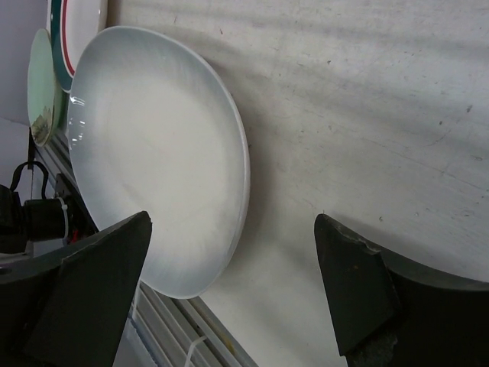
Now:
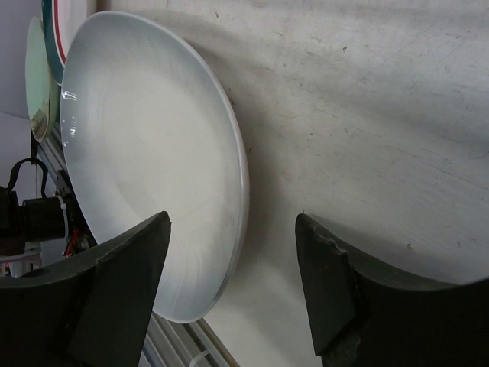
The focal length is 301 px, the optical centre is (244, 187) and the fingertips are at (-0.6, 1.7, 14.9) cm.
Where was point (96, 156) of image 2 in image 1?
[102, 157]
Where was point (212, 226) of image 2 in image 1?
[215, 215]
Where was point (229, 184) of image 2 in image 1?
[231, 177]
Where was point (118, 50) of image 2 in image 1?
[127, 59]
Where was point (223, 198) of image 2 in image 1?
[226, 190]
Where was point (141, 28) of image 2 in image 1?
[152, 40]
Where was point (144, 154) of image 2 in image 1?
[150, 154]
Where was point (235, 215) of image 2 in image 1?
[237, 205]
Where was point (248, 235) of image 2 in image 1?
[248, 220]
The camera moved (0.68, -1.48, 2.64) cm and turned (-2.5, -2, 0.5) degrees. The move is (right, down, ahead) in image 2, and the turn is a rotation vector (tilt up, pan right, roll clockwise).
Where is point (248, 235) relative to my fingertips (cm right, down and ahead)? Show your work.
Match in image 1: (248, 220)
Lens distortion: small
With the camera's turn undone = (248, 220) rotated by (2.5, 2, -0.5) degrees = (259, 207)
Parallax in y = 207 − 235 = -28 px
Pixels from centre = 207 − 187 = 20 px
Depth = (focal length × move down − pixels from centre × move ahead) / parallax = (301 × (-1.48) − 20 × 2.64) / (-28) = (-445.48 − 52.8) / (-28) = -498.28 / (-28) = 17.8 cm
Right of the camera = (x − centre x) × depth / focal length = (248 − 244) × 17.8 / 301 = 0.2 cm
Down from the camera = (y − centre y) × depth / focal length = (235 − 187) × 17.8 / 301 = 2.8 cm
From the fingertips = (right, down, depth) − fingertips = (0.2, 2.8, 17.8) − (-0.6, 1.7, 14.9) = (0.8, 1.1, 2.9) cm
Would closing now pinch that exact spot? no
